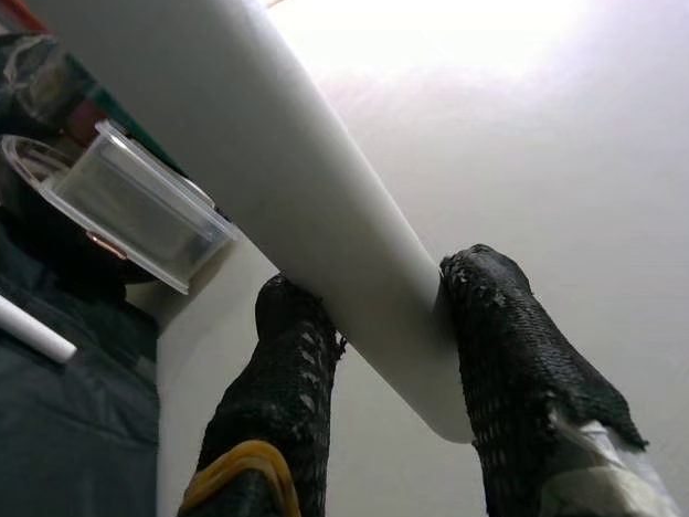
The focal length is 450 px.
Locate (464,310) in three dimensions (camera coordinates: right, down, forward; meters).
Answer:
(0.022, 0.010, 0.082)

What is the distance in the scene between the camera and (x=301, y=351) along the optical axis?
70 millimetres

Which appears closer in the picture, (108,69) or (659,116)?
(108,69)

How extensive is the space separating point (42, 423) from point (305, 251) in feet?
1.748

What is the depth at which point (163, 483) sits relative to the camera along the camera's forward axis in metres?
0.543

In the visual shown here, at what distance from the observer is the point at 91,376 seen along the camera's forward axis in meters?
0.599

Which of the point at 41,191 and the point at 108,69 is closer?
the point at 108,69

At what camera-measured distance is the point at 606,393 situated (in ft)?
0.203

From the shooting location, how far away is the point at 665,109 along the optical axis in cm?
39.9

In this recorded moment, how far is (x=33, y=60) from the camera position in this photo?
0.974 metres

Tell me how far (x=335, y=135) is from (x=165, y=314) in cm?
85.8

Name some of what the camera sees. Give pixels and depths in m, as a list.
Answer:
- raised top leg (248, 161): 0.072 m

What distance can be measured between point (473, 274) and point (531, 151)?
446 millimetres

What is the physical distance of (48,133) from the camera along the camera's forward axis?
1050 mm

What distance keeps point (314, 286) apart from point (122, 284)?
2.952 feet

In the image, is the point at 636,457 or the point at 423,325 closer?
the point at 636,457

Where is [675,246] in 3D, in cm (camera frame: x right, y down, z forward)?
(24.2, -0.8, 32.7)

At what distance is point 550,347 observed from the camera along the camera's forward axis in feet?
0.204
